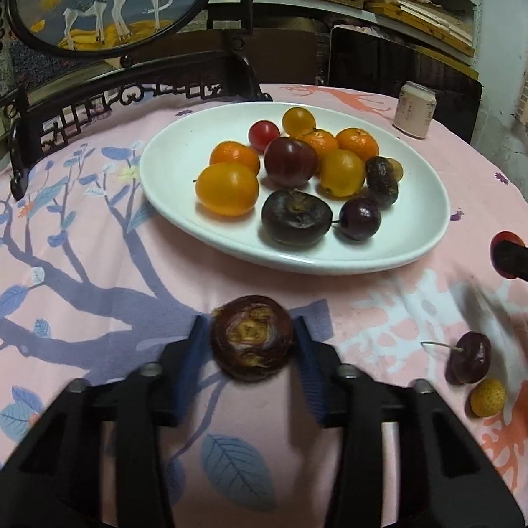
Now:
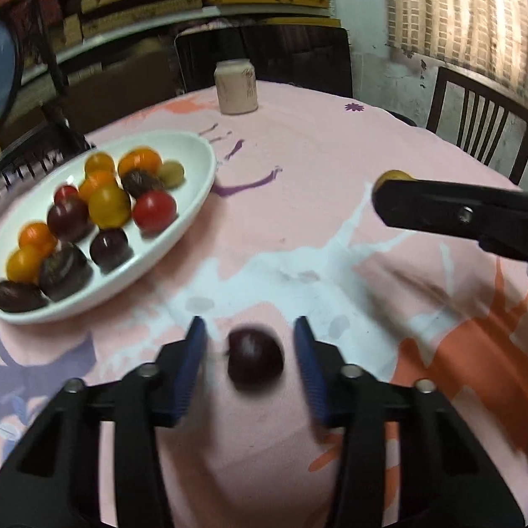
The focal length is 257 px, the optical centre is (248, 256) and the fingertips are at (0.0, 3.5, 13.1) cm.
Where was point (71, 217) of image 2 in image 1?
[305, 163]
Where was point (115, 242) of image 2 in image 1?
[376, 218]
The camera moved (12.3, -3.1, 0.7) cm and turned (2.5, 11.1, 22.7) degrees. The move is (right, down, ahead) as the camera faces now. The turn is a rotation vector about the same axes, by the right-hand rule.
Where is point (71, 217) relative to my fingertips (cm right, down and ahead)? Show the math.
In image 1: (305, 163)
Lens distortion: too large to triangulate
Depth ≈ 17.1 cm
Right of the camera ≈ -14.4 cm
Down from the camera ≈ -3.2 cm
From the fingertips = (right, down, depth) − fingertips = (-14.4, -3.2, 17.1) − (0.0, 3.5, 13.1) = (-14.4, -6.7, 4.0) cm
Would the fingertips close on that exact spot? no
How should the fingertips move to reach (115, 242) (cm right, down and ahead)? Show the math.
In image 1: (376, 218)
Lens distortion: too large to triangulate
Depth ≈ 15.2 cm
Right of the camera ≈ -8.7 cm
Down from the camera ≈ -0.9 cm
From the fingertips = (right, down, depth) − fingertips = (-8.7, -0.9, 15.2) − (0.0, 3.5, 13.1) = (-8.7, -4.4, 2.1) cm
Would the fingertips close on that exact spot? no
